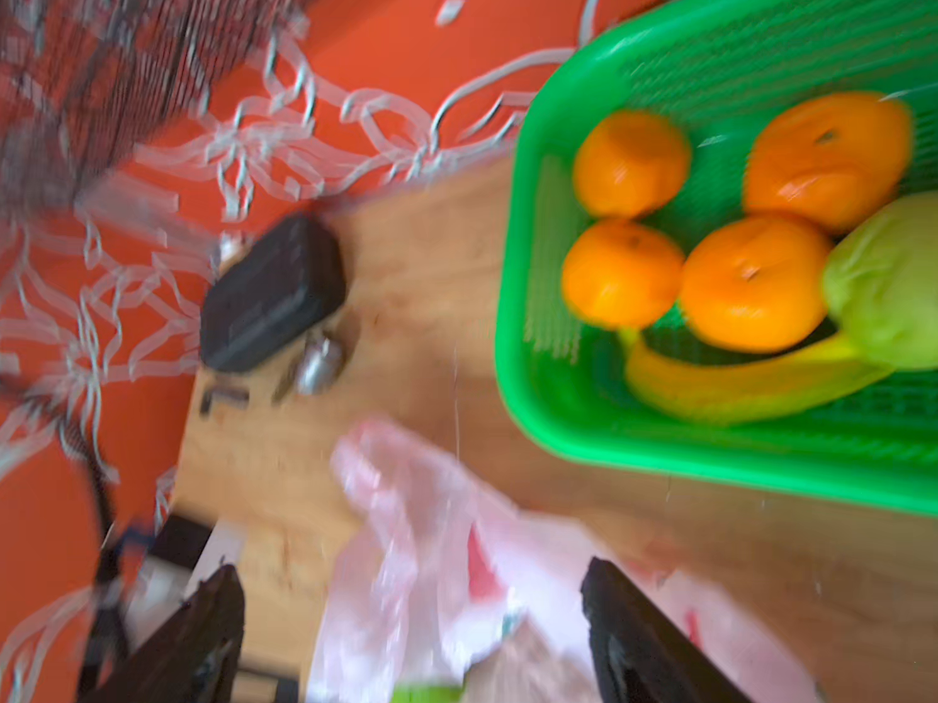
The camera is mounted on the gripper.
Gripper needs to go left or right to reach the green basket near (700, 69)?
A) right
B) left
A
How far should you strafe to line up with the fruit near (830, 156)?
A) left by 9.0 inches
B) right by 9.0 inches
B
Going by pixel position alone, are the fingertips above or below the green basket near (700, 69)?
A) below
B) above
A
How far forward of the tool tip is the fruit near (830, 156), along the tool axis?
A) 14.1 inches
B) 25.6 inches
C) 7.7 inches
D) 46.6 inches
C
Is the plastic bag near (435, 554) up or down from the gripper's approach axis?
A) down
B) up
A
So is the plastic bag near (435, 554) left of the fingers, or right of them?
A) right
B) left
A
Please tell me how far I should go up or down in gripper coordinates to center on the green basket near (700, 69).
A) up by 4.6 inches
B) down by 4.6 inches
A
